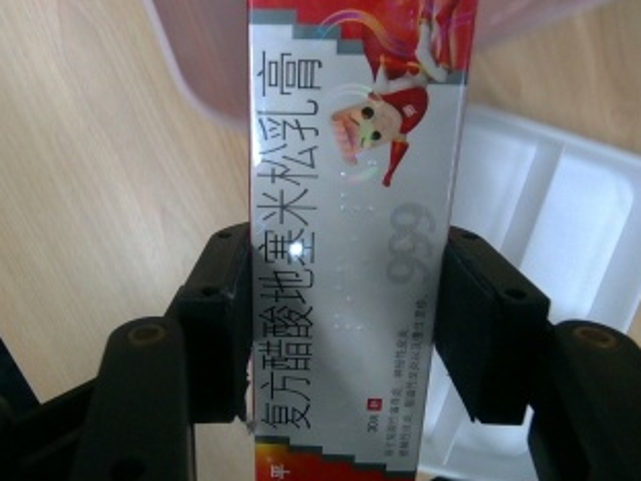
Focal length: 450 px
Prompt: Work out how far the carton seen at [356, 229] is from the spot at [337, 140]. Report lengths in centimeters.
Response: Approximately 1.7 cm

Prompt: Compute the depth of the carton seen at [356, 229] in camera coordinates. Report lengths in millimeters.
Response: Approximately 85 mm

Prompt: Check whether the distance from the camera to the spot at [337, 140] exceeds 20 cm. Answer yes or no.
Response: No

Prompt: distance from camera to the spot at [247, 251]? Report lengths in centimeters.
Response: Approximately 8.7 cm

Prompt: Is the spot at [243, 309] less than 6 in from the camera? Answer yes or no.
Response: Yes

